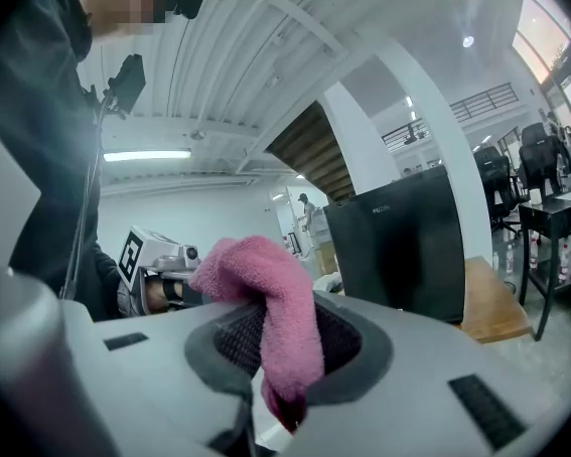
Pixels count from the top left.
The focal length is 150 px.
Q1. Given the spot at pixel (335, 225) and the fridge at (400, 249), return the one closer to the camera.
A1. the fridge at (400, 249)

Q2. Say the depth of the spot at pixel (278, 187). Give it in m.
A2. 4.41 metres

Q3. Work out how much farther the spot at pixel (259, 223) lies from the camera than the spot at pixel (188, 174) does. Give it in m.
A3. 0.97 metres

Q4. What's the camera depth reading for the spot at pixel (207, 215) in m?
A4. 3.10 metres

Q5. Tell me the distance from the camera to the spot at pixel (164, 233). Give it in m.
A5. 2.52 metres

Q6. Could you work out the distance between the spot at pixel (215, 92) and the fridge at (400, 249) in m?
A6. 2.22 metres

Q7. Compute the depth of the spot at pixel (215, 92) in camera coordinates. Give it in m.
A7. 1.30 metres

